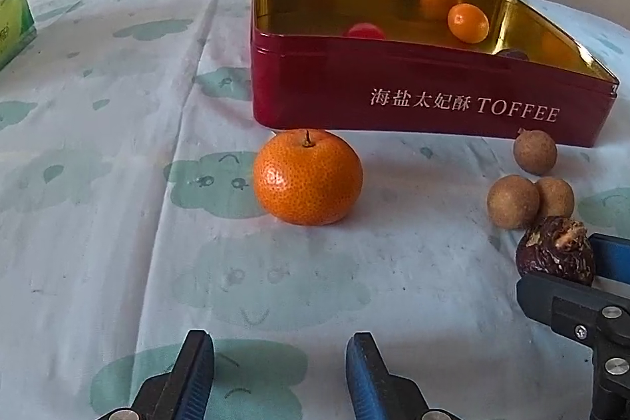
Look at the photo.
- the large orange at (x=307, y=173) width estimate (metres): 0.041
